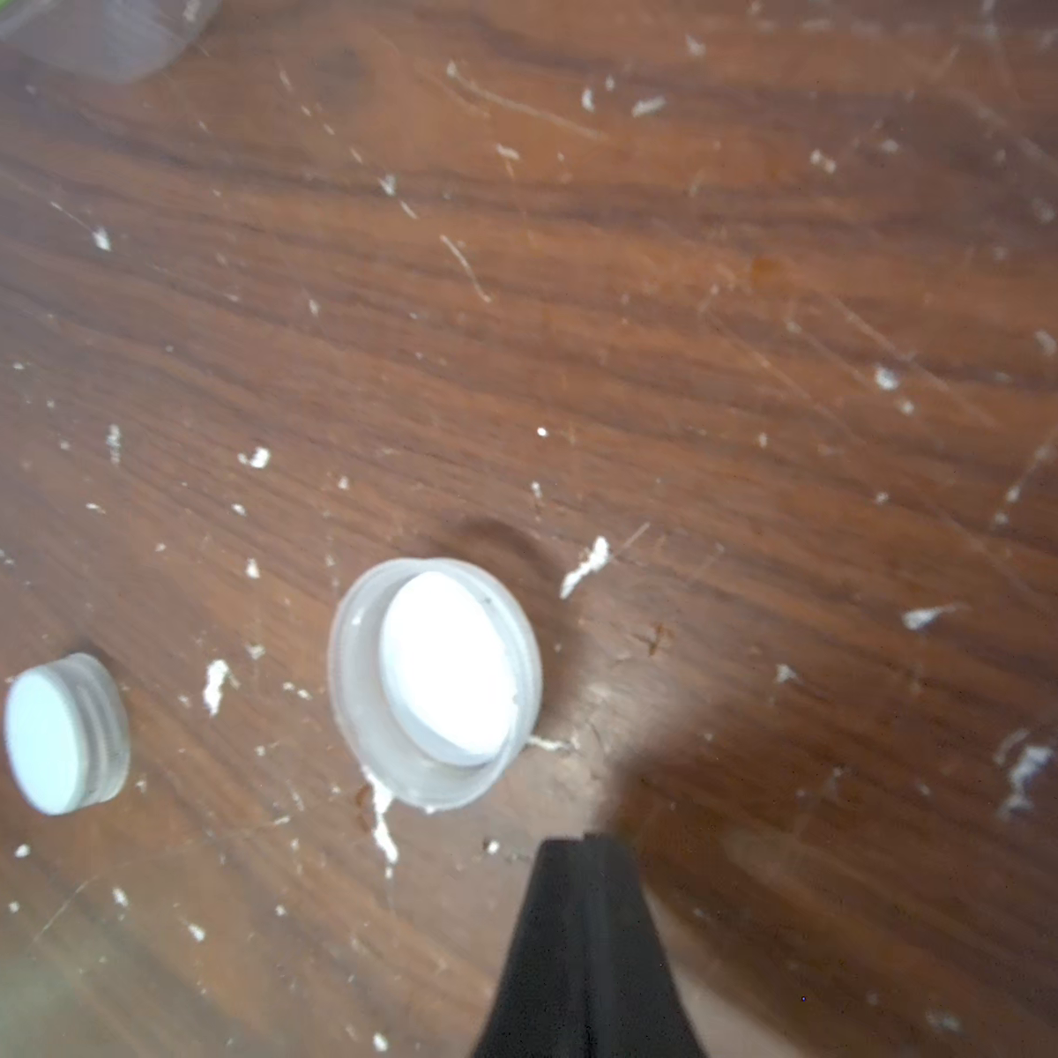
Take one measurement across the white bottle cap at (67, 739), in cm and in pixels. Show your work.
Actual span ~ 3.8 cm
Opposite edges: (44, 665), (88, 804)
Span in the image = sqrt((88 - 44)**2 + (804 - 665)**2) = 146 px
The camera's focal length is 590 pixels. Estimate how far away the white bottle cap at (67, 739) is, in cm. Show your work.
Depth = focal length * actual span / span in the image = 590 * 3.8 / 146 = 15.4 cm
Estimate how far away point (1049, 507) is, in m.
0.07
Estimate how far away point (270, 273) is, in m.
0.13
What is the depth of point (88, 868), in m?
0.18
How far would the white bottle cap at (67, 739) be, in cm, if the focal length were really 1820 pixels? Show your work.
Depth = focal length * actual span / span in the image = 1820 * 3.8 / 146 = 47.4 cm
